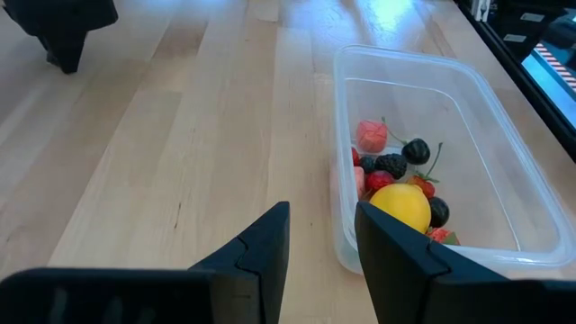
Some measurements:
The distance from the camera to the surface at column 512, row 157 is 23 cm.
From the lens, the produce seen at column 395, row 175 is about 27 cm away.
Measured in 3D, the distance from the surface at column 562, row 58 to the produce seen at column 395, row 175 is 219 cm.
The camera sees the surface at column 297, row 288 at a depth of 21 cm.
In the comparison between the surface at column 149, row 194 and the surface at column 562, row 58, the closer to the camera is the surface at column 149, row 194.
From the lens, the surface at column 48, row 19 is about 26 cm away.
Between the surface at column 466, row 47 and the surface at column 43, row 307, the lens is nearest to the surface at column 43, row 307.
